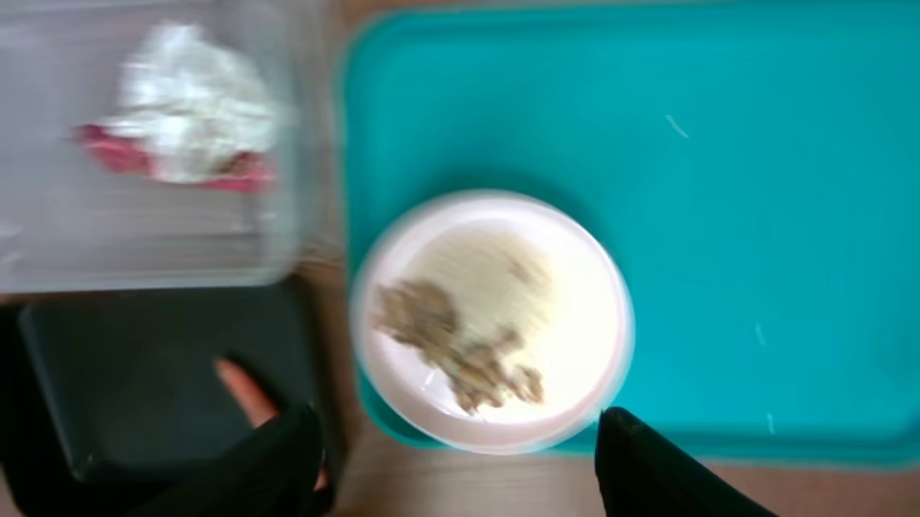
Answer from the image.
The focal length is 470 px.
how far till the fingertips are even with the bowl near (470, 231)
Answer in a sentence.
Along the tool axis, the bowl near (470, 231) sits beyond the tool tip by 22.1 centimeters.
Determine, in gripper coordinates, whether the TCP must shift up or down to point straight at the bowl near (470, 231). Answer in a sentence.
In the end effector's frame, pointing straight at the bowl near (470, 231) requires the gripper to move down.
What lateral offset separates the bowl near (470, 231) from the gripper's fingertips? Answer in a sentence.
The horizontal offset in the image from the tool tip to the bowl near (470, 231) is 0.6 centimeters right.
